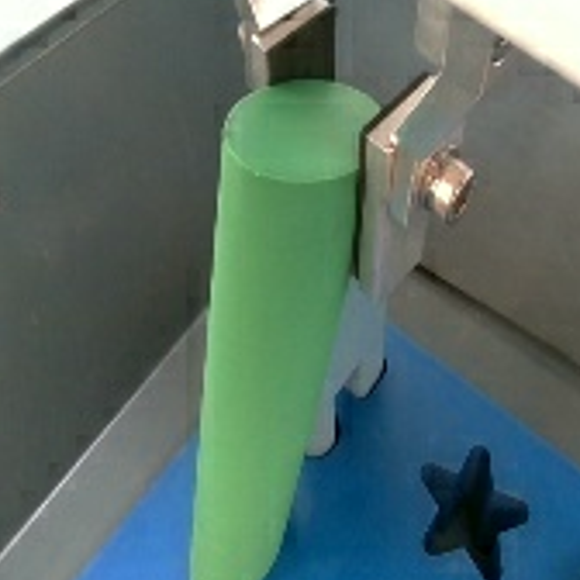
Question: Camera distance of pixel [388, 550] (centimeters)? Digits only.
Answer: 21.5

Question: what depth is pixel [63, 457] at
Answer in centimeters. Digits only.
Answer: 30.0

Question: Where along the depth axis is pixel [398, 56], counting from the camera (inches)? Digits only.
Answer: 13.9

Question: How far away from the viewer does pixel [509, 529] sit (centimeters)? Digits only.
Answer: 22.0

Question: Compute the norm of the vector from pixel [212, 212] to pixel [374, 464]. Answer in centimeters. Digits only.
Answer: 17.1

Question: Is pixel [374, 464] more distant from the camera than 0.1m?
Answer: yes

